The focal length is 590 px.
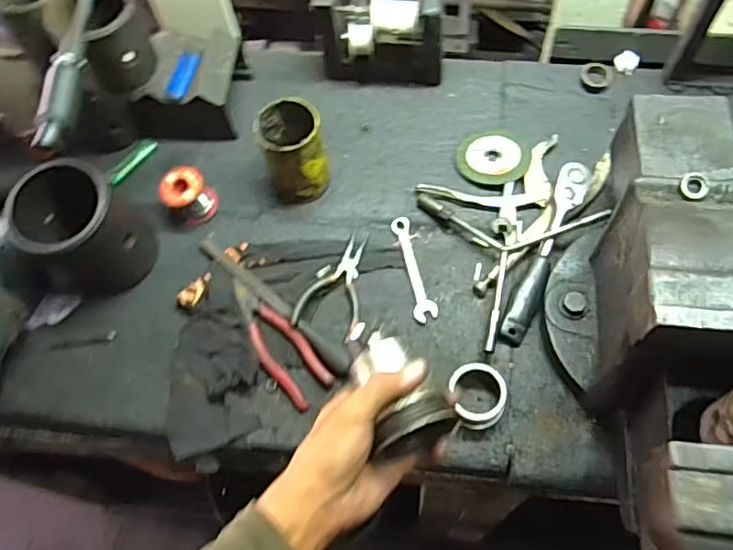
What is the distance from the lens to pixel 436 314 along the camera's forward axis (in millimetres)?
686

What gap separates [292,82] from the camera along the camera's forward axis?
2.831ft

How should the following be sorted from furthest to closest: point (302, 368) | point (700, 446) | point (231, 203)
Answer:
point (231, 203)
point (302, 368)
point (700, 446)

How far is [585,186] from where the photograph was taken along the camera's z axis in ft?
2.365

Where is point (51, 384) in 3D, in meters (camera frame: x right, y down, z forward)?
(-0.370, 0.129, 0.711)

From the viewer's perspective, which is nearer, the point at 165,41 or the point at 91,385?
the point at 91,385

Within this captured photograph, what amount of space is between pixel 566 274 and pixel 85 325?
1.916 ft

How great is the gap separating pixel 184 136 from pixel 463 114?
393 millimetres

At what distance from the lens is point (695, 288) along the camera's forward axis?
0.393 meters

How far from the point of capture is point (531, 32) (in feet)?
3.961

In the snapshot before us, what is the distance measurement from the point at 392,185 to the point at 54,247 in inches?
15.70

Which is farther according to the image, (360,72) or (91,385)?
(360,72)

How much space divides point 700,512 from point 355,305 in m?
0.438

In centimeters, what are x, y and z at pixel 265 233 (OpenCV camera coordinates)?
(-12.9, -5.3, 76.0)

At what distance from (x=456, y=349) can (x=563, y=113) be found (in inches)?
15.45

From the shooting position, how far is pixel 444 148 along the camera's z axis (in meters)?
0.796

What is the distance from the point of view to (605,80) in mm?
822

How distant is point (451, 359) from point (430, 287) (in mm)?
95

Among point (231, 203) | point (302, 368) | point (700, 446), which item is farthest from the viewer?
point (231, 203)

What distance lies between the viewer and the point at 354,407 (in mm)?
422

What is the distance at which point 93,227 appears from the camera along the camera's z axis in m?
0.638

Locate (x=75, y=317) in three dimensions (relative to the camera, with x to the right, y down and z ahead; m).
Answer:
(-0.359, 0.053, 0.746)

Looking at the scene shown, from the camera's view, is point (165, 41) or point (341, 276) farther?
point (165, 41)
